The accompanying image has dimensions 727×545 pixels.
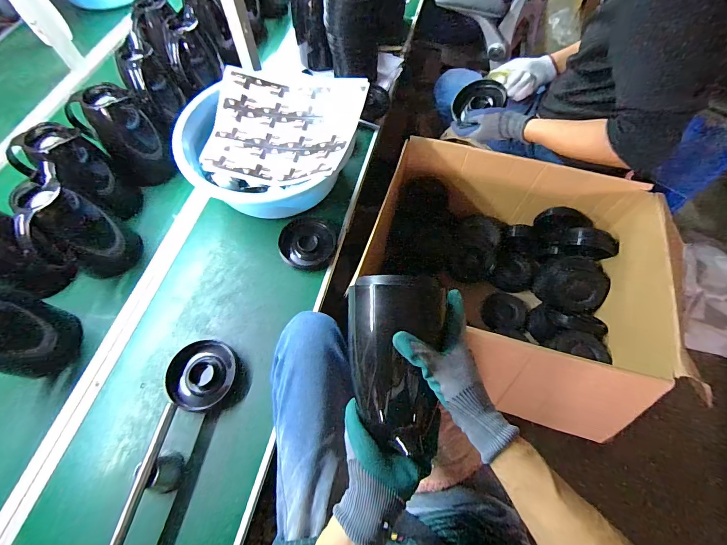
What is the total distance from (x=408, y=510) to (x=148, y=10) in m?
1.191

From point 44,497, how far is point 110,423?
13.5 cm

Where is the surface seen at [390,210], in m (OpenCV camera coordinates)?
(0.076, -0.179, 0.984)

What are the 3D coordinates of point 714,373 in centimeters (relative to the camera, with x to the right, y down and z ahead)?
(140.9, 40.7, 137.2)

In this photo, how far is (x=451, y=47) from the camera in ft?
4.687

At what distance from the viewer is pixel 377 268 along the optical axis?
1.033 metres

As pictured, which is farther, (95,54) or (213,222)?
(95,54)

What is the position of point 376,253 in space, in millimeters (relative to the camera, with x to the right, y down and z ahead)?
(38, -58, 1019)

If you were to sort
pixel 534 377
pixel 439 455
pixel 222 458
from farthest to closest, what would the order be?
pixel 534 377 > pixel 222 458 > pixel 439 455

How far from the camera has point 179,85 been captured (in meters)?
0.819

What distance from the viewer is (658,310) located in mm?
691

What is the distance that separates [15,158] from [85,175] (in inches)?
4.56

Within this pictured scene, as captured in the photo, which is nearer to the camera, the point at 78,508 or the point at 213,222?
the point at 78,508

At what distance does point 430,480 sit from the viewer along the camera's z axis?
47.8 cm

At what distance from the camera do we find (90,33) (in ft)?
3.821

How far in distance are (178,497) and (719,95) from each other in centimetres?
176.1

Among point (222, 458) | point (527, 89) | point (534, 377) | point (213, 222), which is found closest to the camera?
point (222, 458)

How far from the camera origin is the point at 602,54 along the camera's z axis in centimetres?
64.9

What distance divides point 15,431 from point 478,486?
81.6 cm

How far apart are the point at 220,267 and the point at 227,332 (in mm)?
147

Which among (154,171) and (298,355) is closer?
(298,355)

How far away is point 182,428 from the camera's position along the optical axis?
587mm

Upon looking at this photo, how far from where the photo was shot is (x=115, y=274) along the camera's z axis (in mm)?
716
